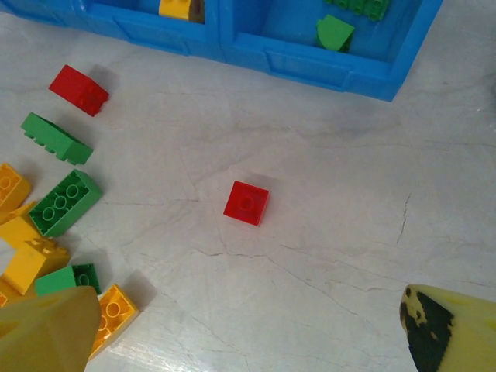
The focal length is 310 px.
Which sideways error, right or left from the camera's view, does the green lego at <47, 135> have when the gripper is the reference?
left
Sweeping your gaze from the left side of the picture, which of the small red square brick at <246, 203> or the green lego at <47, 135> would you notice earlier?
the green lego
